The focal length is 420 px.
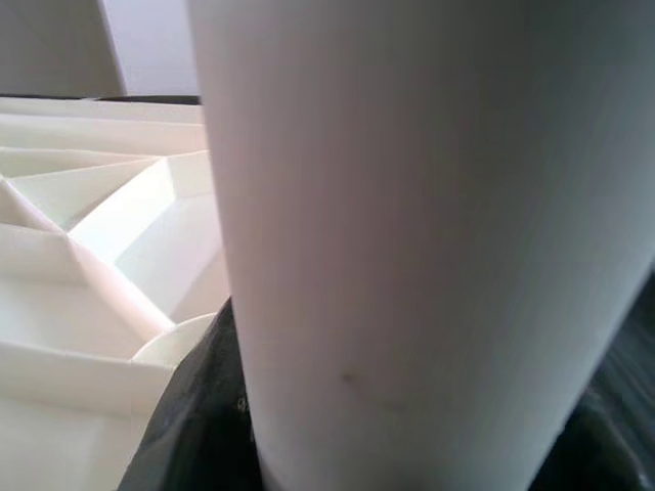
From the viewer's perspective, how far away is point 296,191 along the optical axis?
0.048 meters

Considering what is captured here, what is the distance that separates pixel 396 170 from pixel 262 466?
1.91 inches

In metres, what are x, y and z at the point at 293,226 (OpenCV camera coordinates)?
(-0.004, -0.002, 0.050)

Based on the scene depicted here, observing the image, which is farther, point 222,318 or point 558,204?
point 222,318

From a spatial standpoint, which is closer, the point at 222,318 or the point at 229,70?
the point at 229,70

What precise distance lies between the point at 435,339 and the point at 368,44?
34 mm

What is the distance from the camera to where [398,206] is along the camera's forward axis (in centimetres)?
4.4

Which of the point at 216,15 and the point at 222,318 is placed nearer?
the point at 216,15

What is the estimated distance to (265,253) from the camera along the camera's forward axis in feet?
0.178

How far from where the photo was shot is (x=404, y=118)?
4.0 centimetres

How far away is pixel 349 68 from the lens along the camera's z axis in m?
0.040

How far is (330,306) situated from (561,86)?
0.112 feet

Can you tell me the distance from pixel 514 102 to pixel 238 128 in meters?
0.030

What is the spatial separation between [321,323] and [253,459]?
2.5cm

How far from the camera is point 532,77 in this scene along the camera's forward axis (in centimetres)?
3.8

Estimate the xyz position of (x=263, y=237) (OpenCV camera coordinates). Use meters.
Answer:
(-0.009, 0.000, 0.054)

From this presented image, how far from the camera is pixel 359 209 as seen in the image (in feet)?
0.148

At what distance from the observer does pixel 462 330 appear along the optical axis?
5.0cm

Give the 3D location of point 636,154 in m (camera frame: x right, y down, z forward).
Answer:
(0.032, -0.009, 0.042)

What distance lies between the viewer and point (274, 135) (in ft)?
0.151
